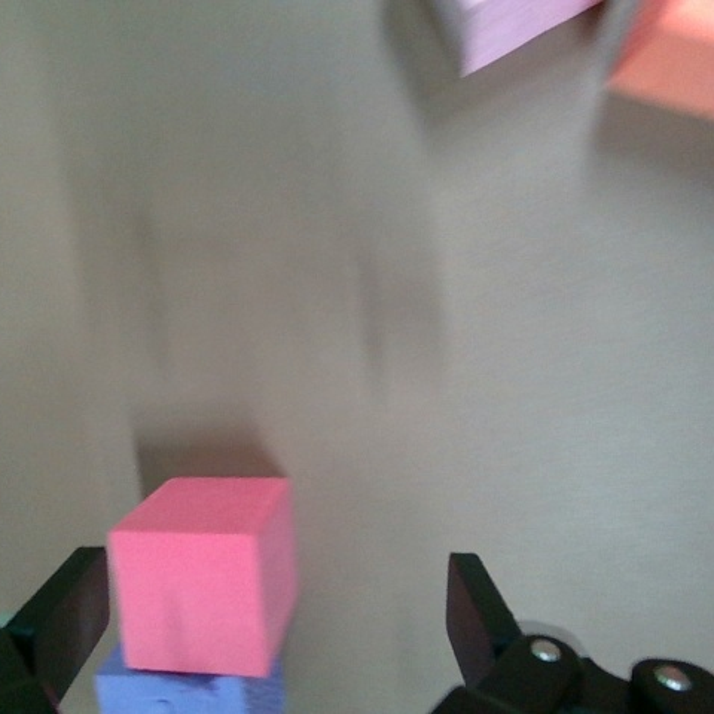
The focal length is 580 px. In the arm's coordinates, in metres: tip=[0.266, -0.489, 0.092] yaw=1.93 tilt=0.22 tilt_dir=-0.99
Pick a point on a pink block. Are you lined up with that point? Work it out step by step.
Pink block: at (203, 568)
Going straight down, the gripper lands at: (340, 469)
Gap right in the image ≈ -0.043 m
Gap up in the image ≈ -0.022 m
Image right, in the arm's axes = (cos(yaw), sin(yaw)) = (cos(1.93), sin(1.93)) = (-0.352, 0.936)
Image up, in the arm's axes = (-sin(yaw), cos(yaw)) = (-0.936, -0.352)
Move = gap right * image right + gap up * image up = -0.043 * (-0.352, 0.936) + (-0.022) * (-0.936, -0.352) = (0.036, -0.033) m
New position = tip + move = (0.266, -0.489) + (0.036, -0.033) = (0.302, -0.522) m
Length of the move = sqrt(0.036^2 + (-0.033)^2) = 0.049 m
Lined up (within 0.02 m)? 0.049 >= 0.02, so no
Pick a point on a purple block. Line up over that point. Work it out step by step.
Purple block: at (127, 690)
Going straight down, the gripper lands at: (340, 469)
Gap right in the image ≈ -0.079 m
Gap up in the image ≈ -0.079 m
Image right, in the arm's axes = (cos(yaw), sin(yaw)) = (cos(1.93), sin(1.93)) = (-0.352, 0.936)
Image up, in the arm's axes = (-sin(yaw), cos(yaw)) = (-0.936, -0.352)
Move = gap right * image right + gap up * image up = -0.079 * (-0.352, 0.936) + (-0.079) * (-0.936, -0.352) = (0.102, -0.046) m
New position = tip + move = (0.266, -0.489) + (0.102, -0.046) = (0.368, -0.535) m
Length of the move = sqrt(0.102^2 + (-0.046)^2) = 0.112 m
Already lined up (within 0.02 m)? 0.112 >= 0.02, so no
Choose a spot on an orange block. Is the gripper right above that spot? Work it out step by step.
Orange block: at (705, 58)
Going straight down, the gripper lands at: (340, 469)
Gap right in the image ≈ 0.122 m
Gap up in the image ≈ 0.151 m
Image right, in the arm's axes = (cos(yaw), sin(yaw)) = (cos(1.93), sin(1.93)) = (-0.352, 0.936)
Image up, in the arm's axes = (-sin(yaw), cos(yaw)) = (-0.936, -0.352)
Move = gap right * image right + gap up * image up = 0.122 * (-0.352, 0.936) + 0.151 * (-0.936, -0.352) = (-0.184, 0.061) m
New position = tip + move = (0.266, -0.489) + (-0.184, 0.061) = (0.082, -0.428) m
Length of the move = sqrt((-0.184)^2 + 0.061^2) = 0.194 m
Lined up (within 0.02 m)? 0.194 >= 0.02, so no
